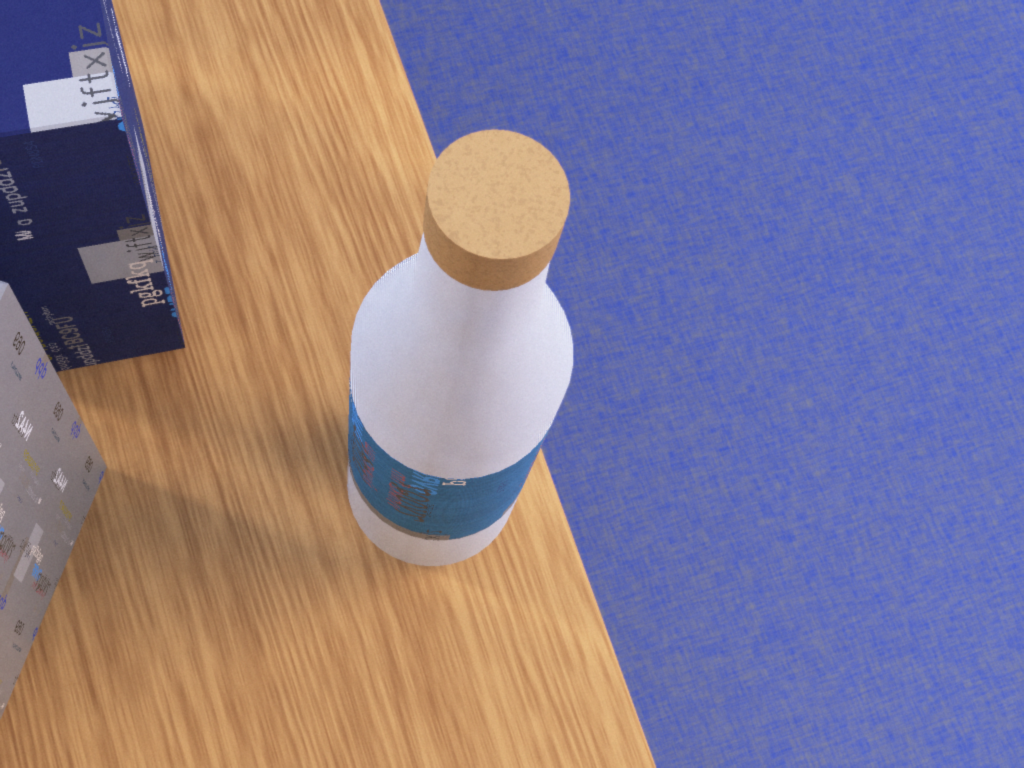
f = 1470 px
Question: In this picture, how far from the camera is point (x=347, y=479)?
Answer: It's about 0.510 m away.

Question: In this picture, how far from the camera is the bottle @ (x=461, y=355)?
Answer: It's about 0.353 m away.

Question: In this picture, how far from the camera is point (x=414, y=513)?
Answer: It's about 0.448 m away.

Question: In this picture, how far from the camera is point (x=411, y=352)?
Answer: It's about 0.361 m away.

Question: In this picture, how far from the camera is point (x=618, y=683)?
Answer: It's about 0.507 m away.

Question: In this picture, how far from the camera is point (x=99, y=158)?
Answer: It's about 0.388 m away.

